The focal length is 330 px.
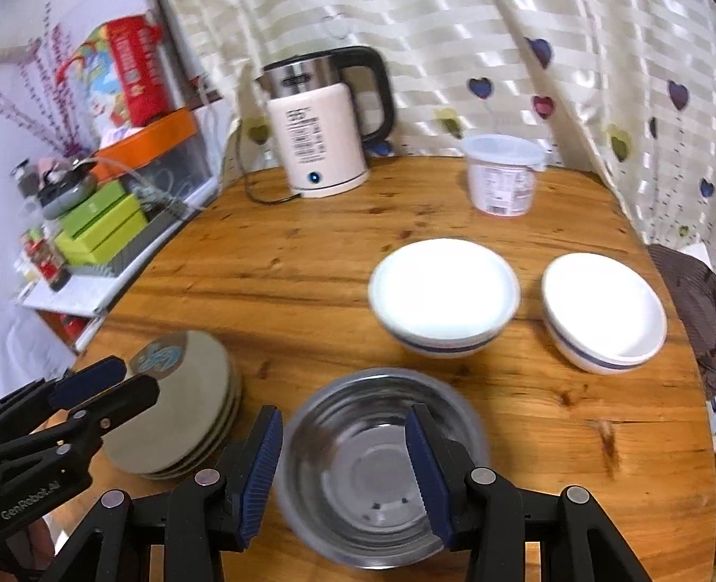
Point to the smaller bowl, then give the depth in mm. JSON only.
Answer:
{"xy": [604, 312], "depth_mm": 227}

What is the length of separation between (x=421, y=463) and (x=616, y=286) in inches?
9.89

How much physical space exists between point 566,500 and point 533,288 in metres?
0.279

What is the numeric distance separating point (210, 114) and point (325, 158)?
1.425ft

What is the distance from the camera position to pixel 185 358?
0.276 meters

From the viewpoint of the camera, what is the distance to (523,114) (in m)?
0.508

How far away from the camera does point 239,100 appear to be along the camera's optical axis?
21.20 inches

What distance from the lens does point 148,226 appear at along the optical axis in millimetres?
559

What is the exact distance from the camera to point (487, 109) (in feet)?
1.733

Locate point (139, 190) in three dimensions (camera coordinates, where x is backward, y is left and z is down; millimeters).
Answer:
(-598, 482, -240)

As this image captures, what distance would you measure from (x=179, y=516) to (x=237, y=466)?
2.3 cm

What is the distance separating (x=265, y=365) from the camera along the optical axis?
0.950 ft

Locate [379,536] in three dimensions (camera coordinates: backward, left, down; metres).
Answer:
(-0.158, -0.015, 0.146)

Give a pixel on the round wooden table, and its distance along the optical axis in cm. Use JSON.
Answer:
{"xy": [288, 285], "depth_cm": 37.0}

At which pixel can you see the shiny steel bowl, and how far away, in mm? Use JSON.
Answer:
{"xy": [368, 467], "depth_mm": 199}

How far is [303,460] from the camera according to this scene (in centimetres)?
18.8

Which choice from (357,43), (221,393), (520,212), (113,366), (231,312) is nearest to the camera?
(113,366)

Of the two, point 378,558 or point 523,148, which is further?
point 523,148

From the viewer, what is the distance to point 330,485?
0.188m

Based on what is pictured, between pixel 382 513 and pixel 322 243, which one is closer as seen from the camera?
pixel 382 513

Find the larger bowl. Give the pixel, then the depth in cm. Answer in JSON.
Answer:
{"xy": [443, 296], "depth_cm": 26.6}
